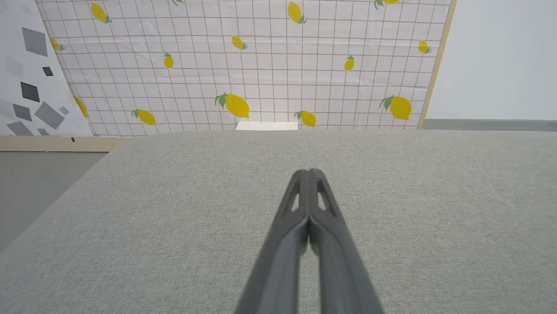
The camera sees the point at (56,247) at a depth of 25.2 cm.
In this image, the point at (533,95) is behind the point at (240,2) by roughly 23.7 cm.
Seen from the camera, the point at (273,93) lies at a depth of 85.0 cm.
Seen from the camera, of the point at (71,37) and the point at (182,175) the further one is the point at (71,37).
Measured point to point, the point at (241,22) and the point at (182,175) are 57.7 cm apart.
